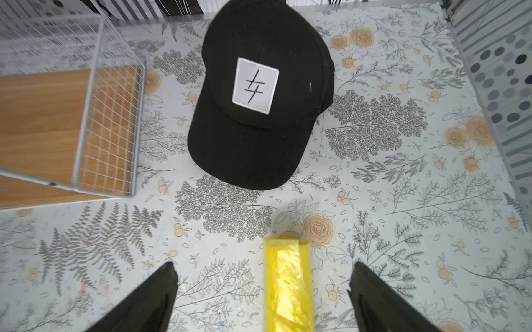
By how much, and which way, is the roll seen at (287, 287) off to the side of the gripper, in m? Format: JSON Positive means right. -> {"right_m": 0.022}
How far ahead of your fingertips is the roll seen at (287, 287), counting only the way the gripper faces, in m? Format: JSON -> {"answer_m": 0.049}
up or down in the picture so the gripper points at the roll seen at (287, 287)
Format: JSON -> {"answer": "down"}
